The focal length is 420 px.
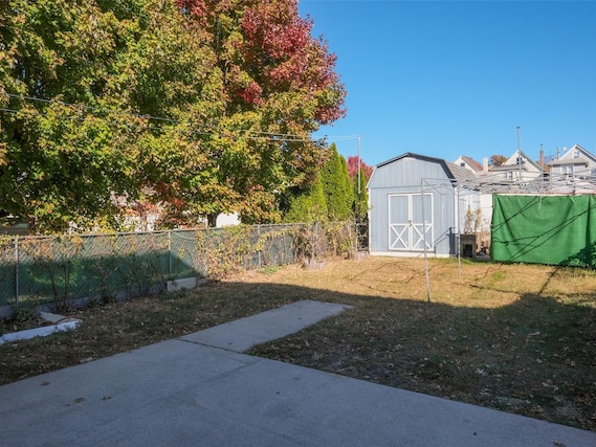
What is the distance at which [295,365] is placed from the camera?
4379mm

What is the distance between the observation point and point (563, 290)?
8.32m

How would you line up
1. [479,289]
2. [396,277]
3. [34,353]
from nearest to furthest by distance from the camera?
[34,353] < [479,289] < [396,277]

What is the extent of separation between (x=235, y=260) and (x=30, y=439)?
8158mm

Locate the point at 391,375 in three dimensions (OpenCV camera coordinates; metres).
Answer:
(0.90, 1.47, 4.10)

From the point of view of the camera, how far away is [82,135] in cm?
754

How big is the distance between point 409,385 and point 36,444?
2916 mm

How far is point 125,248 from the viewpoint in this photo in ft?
26.8

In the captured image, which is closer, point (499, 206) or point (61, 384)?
point (61, 384)

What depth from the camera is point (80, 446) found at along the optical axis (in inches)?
110

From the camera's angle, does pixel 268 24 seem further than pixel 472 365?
Yes

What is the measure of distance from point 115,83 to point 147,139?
1263 millimetres

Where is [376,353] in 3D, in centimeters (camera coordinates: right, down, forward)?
(89, 146, 477)

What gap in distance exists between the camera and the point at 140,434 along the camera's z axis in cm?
295

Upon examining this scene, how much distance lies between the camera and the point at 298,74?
13406 mm

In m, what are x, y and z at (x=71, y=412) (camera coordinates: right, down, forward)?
(-1.75, 1.47, 3.30)

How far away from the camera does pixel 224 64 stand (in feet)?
43.2

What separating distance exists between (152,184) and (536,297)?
9.18 meters

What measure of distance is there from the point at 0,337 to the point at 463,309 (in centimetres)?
667

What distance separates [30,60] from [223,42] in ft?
20.7

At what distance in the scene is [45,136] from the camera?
24.0ft

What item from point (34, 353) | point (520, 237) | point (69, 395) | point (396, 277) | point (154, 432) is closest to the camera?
point (154, 432)

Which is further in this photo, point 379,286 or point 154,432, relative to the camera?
point 379,286
